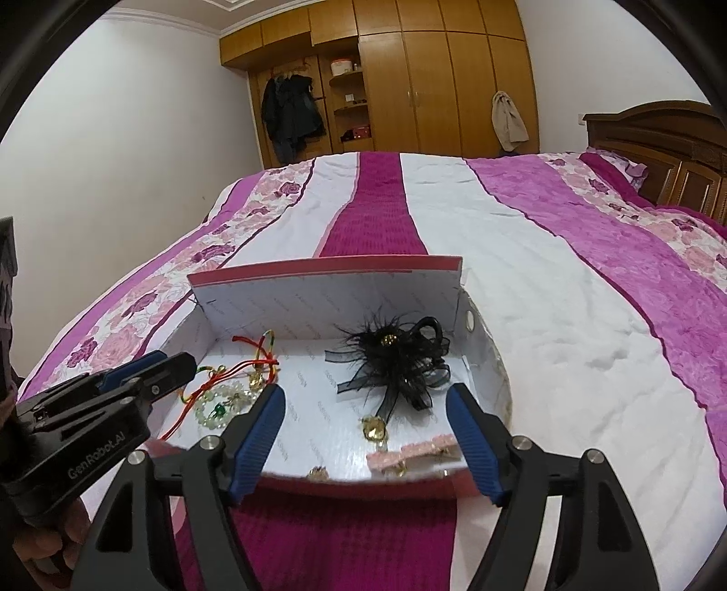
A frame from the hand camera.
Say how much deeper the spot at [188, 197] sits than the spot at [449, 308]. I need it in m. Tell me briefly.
by 1.525 metres
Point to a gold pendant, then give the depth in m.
[375, 430], 0.178 metres
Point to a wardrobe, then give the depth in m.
[432, 82], 1.724 metres
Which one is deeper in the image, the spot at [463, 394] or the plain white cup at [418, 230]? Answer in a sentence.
There isn't a plain white cup in this view.
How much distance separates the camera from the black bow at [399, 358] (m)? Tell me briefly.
About 0.193 metres.
